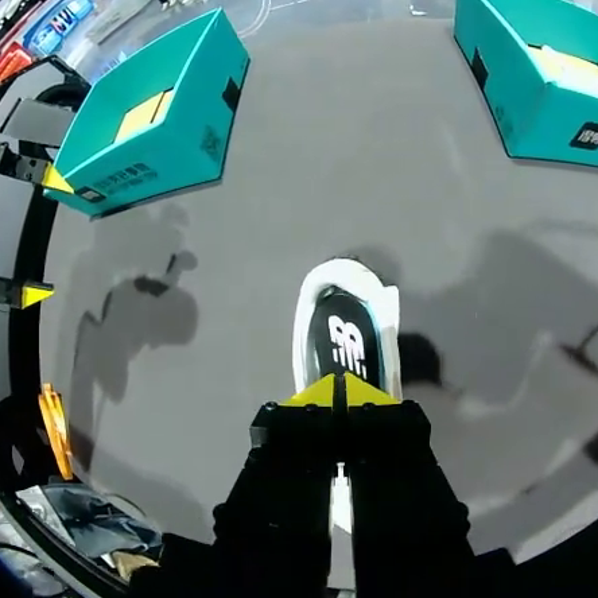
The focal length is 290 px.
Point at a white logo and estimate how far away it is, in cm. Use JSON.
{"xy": [348, 340], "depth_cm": 22.7}
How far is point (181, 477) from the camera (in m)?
0.29
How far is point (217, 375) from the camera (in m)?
0.32
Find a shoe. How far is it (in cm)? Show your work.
Pixel: (348, 311)
Edge pixels: (294, 328), (397, 328)
Span in the image = 397 − 294 = 103 px
Actual span ≈ 8.2 cm
Distance = focal length × actual span / span in the image = 290 × 8.2 / 103 = 23.1 cm
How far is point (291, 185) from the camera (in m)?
0.35
